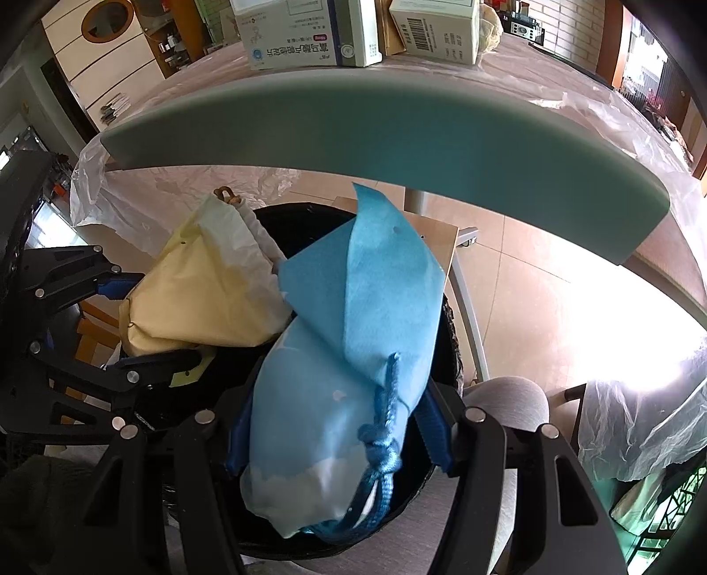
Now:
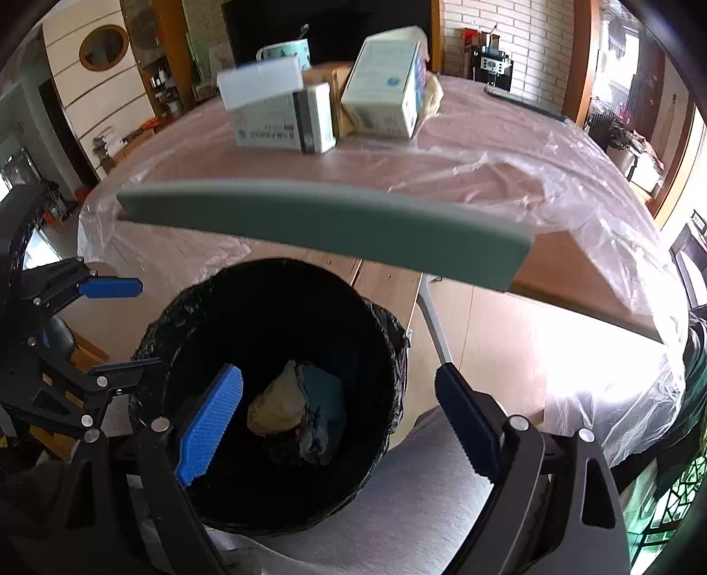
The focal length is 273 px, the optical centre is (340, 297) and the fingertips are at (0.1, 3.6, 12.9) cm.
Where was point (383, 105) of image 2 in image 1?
[445, 16]
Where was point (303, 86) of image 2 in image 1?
out of view
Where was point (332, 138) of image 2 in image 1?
[378, 53]
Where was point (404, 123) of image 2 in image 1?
[470, 44]
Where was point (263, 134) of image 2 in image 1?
[286, 51]
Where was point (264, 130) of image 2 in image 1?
[287, 45]
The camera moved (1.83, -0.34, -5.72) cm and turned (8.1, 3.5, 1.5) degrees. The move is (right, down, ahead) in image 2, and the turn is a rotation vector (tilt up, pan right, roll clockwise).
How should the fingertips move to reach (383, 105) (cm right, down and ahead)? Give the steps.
Same point in image 1: (445, 16)
Lens distortion: too large to triangulate
Depth ≈ 15.2 cm
Right of the camera ≈ 3.0 cm
Down from the camera ≈ -13.2 cm
From the fingertips = (right, down, depth) - fingertips = (3.0, -13.2, 15.2) - (0.1, 3.6, 12.9) = (2.9, -16.8, 2.3) cm
If I closed now, would that point be between the fingertips? no
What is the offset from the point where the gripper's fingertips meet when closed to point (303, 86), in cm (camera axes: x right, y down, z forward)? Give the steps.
Same point in image 1: out of view, so can't triangulate
Depth ≈ 14.2 cm
Right of the camera ≈ -2.5 cm
Down from the camera ≈ -14.2 cm
From the fingertips = (right, down, depth) - fingertips = (-2.5, -14.2, 14.2) - (0.1, 3.6, 12.9) = (-2.6, -17.8, 1.3) cm
If I closed now, would that point be between the fingertips? no
